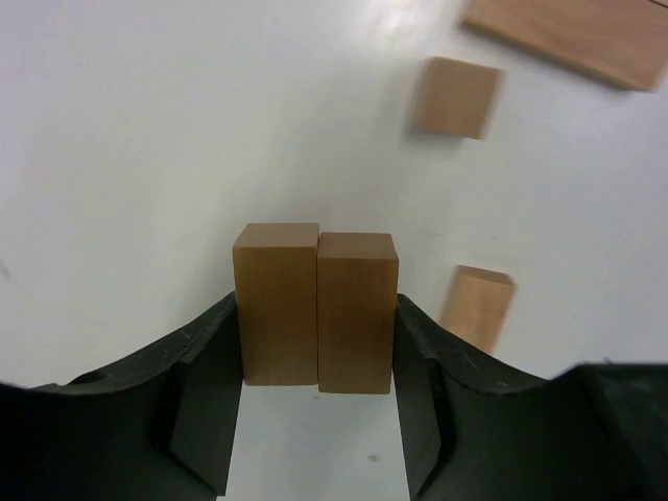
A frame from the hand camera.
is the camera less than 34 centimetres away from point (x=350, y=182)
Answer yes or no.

yes

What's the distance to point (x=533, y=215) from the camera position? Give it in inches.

7.2 inches, roughly.

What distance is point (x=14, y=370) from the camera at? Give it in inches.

Looks like 9.5 inches.

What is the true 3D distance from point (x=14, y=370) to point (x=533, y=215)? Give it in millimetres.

Close to 301 millimetres.

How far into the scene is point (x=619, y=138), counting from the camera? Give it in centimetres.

Somewhere near 16.7 centimetres.

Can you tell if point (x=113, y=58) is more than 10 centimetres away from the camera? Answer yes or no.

yes

